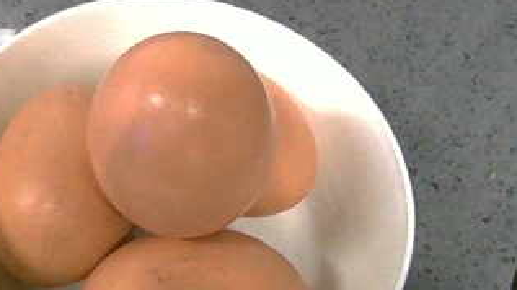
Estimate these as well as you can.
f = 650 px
Input: Is the white bowl at [344, 237] or the orange-brown egg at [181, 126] wider in reality?
Output: white bowl
Input: Which way, right or left, should the white bowl at [344, 237] be shifted to be centred horizontally in the image?
Output: left
Input: Locate the orange-brown egg first; is the white bowl at [344, 237] on its left or right side in the image?
Output: right
